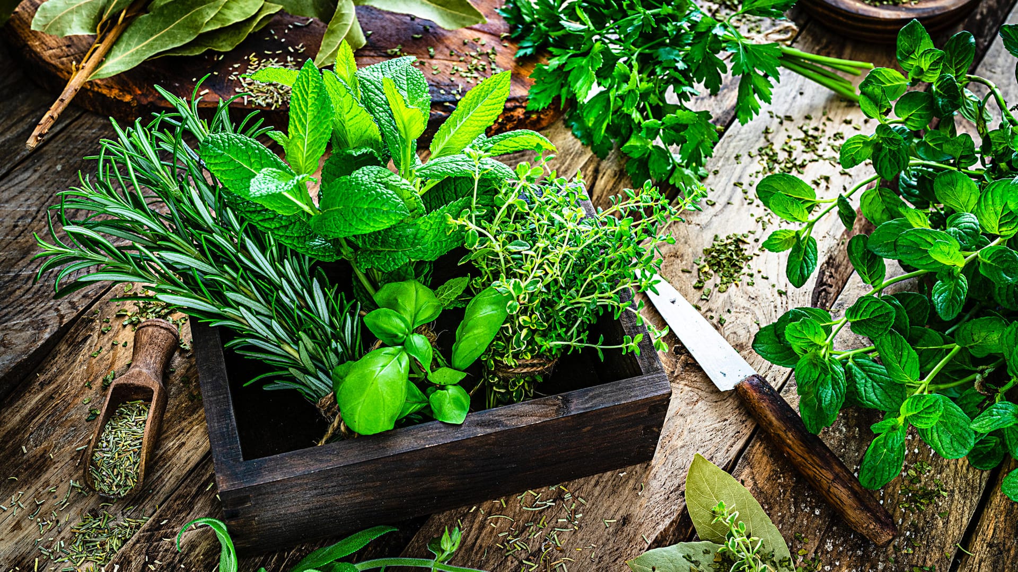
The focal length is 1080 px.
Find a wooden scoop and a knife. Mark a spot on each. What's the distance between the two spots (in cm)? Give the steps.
Wooden scoop: pixel (140, 388), depth: about 59.9 cm
Knife: pixel (774, 416), depth: about 60.9 cm
Difference in the image plane: about 35.5 cm
Depth difference = 60.9 - 59.9 = 1.0 cm
Total distance = sqrt(difference in the image plane^2 + depth difference^2) = sqrt(35.5^2 + 1.0^2) = 35.5 cm
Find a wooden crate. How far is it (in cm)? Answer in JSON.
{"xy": [420, 451], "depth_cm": 51.5}
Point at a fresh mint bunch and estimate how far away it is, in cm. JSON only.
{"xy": [359, 168], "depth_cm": 51.4}
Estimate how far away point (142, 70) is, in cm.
70.8
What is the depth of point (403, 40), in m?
0.761
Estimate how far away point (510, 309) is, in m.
0.518
